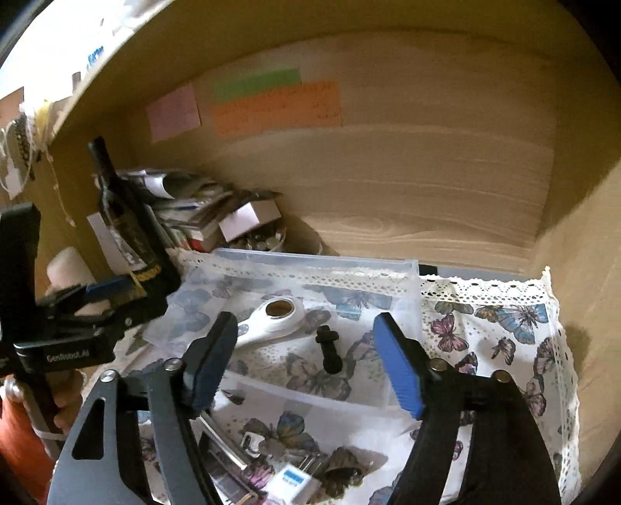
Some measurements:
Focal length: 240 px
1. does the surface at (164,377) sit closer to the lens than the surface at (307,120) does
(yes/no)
Yes.
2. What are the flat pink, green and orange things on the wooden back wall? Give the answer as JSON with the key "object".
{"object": "sticky notes"}
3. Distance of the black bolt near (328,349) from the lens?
23.5cm.
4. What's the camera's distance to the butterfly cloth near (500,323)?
21.7cm.
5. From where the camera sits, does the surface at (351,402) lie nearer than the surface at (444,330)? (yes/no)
Yes.
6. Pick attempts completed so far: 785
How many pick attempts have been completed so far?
785 pick attempts
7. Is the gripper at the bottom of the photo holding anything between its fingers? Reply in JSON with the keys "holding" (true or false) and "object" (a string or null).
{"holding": false, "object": null}
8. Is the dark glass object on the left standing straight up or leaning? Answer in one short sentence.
It is leaning to one side.
